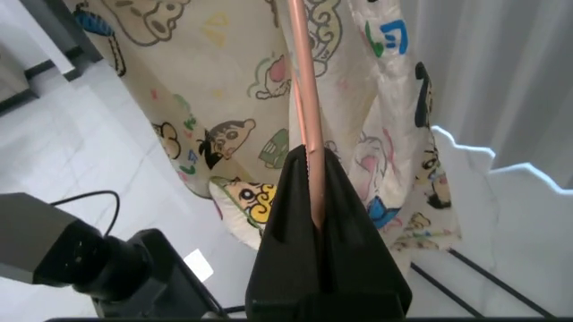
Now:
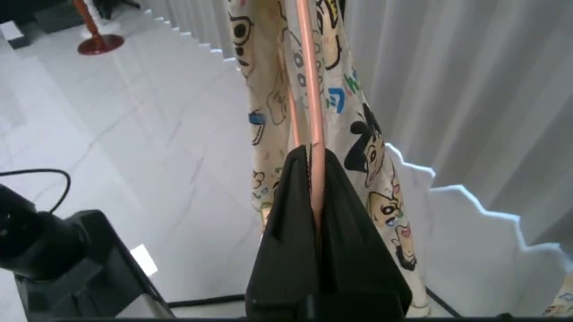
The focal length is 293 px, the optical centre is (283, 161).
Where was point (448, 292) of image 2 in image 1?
[526, 284]
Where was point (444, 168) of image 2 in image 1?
[505, 146]
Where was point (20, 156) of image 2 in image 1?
[84, 179]
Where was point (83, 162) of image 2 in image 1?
[137, 178]
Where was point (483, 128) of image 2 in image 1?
[550, 97]
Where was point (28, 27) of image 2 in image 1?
[77, 59]
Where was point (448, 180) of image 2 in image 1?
[511, 160]
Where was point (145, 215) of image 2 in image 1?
[198, 223]
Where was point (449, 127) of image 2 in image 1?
[507, 101]
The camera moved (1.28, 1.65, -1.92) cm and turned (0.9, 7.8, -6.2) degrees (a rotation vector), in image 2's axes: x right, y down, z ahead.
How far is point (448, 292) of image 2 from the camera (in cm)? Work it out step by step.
In image 1: (526, 284)
Lens distortion: small
Corrected for the turn = (526, 284) rotated by (-0.9, -7.8, 6.2) degrees = (453, 299)
Parallax in y = 299 - 292 = 7 px, too small to triangulate
Estimated depth: about 110.0 cm
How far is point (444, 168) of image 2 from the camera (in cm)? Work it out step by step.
In image 1: (505, 146)
Lens distortion: small
Corrected for the turn = (505, 146) rotated by (-0.9, -7.8, 6.2) degrees = (448, 172)
Parallax in x = 448 - 444 = 4 px, too small to triangulate
Estimated depth: about 137.1 cm
